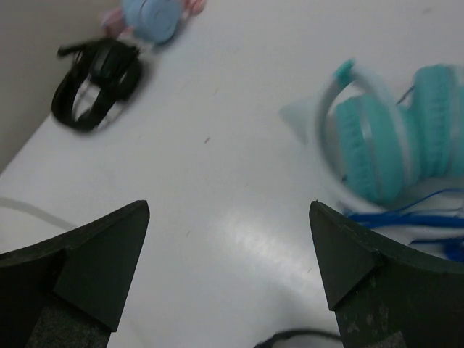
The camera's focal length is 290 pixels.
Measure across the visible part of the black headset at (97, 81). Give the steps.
True size: about 15.2 cm
Endpoints: (92, 129), (102, 39)
Size in pixels = sqrt((102 - 92)^2 + (129 - 39)^2) = 91 px
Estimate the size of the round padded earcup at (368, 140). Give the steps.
True size: about 8.2 cm
Endpoints: (361, 96), (379, 203)
Size in pixels = sqrt((379 - 361)^2 + (203 - 96)^2) = 109 px
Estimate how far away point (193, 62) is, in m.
0.454
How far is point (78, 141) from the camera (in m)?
0.493
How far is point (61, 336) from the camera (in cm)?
8.0
